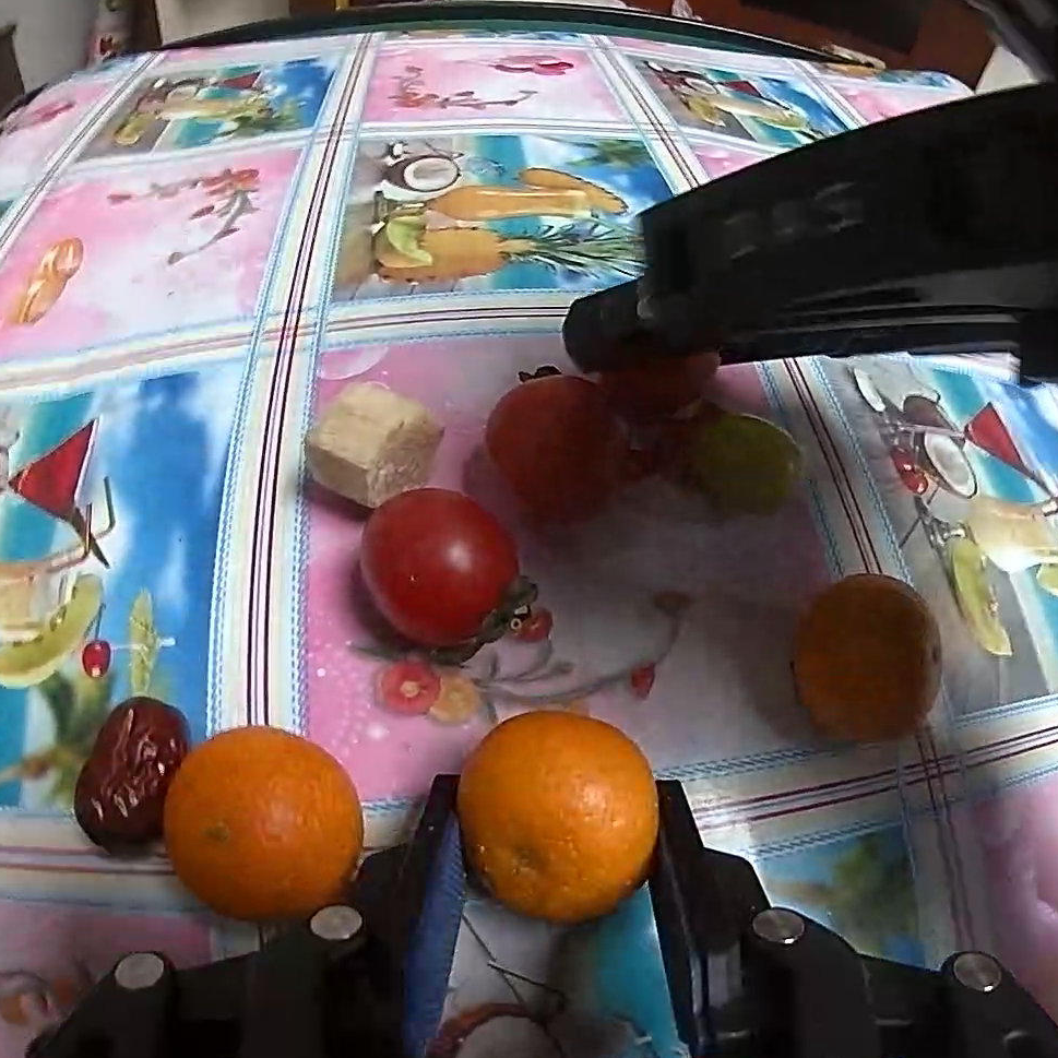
Q1. To get to the orange at (556,794), what vertical direction in the photo does the tomato at (435,562) need to move in?
A1. down

Q2. Hey, can you tell me if the orange at (556,794) is narrower than 7 centimeters?
A2. Yes

